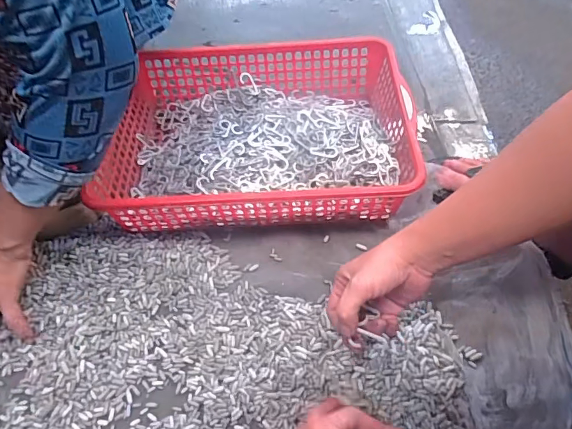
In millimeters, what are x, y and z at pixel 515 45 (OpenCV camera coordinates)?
(534, -393, 1051)

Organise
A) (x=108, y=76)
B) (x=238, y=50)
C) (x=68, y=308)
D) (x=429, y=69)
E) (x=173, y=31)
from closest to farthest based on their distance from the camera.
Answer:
(x=108, y=76), (x=68, y=308), (x=238, y=50), (x=429, y=69), (x=173, y=31)

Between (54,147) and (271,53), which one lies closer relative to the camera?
(54,147)

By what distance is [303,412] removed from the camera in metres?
0.464

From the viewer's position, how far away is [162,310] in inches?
21.63

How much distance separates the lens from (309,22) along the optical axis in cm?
89.7

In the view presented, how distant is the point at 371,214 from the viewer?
59.3 cm

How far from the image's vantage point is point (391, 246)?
411 mm

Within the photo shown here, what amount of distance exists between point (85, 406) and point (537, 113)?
0.914 meters

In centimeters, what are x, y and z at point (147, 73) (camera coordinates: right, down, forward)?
(-21.3, -21.6, 70.7)

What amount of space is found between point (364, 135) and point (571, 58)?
690 mm

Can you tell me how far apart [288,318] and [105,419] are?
0.218 meters

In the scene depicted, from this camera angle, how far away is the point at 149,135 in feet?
2.327

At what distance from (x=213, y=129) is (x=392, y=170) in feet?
0.854

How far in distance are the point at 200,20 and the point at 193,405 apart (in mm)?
700

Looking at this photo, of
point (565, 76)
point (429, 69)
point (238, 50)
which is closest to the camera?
point (238, 50)

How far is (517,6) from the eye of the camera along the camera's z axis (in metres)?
1.152

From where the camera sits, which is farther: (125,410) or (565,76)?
(565,76)

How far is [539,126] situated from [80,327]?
497 millimetres

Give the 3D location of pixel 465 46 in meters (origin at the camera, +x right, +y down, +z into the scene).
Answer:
(0.410, -0.385, 1.037)

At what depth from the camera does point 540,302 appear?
529 millimetres

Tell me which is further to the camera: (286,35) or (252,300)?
(286,35)

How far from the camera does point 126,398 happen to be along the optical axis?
19.27 inches
